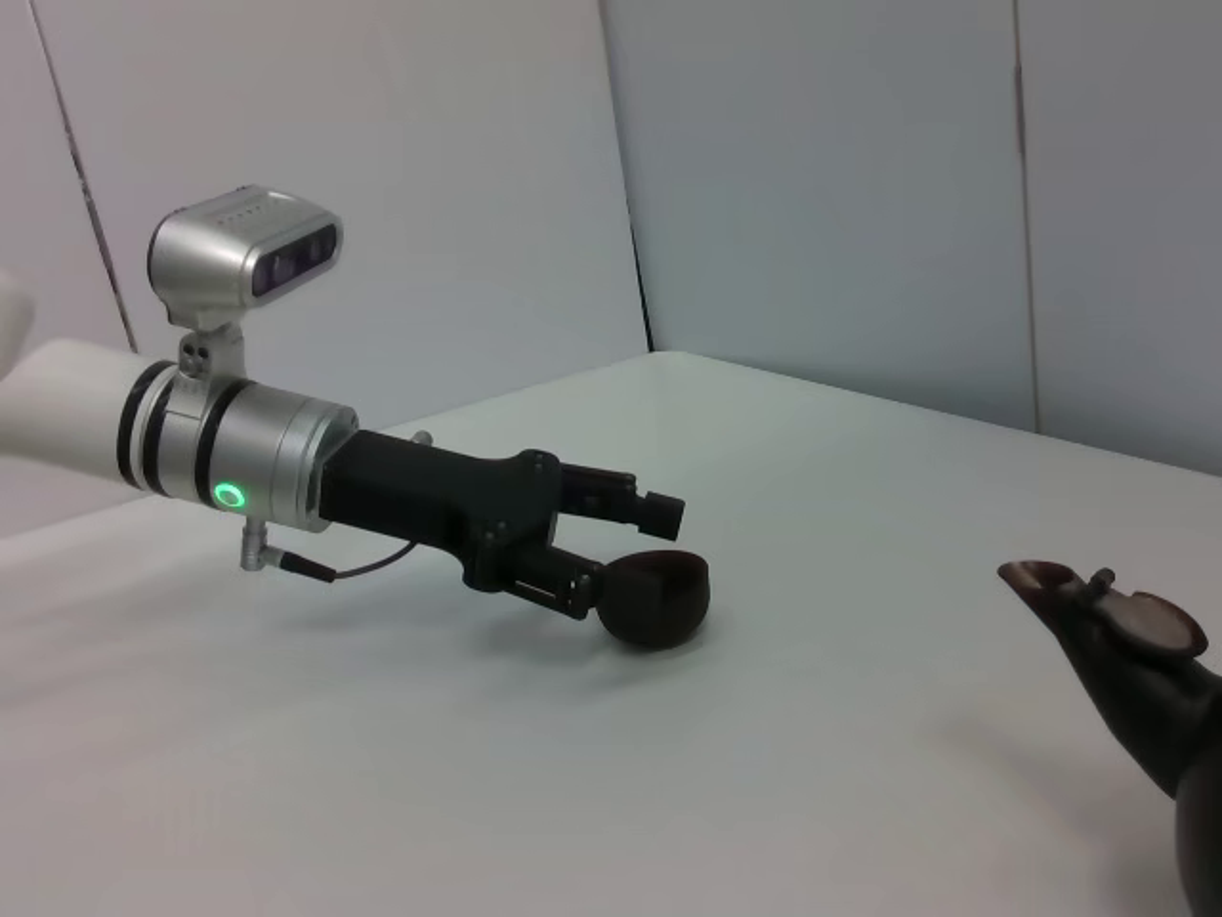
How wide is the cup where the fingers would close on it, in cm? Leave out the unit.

4.8

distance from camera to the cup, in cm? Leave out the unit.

47.4

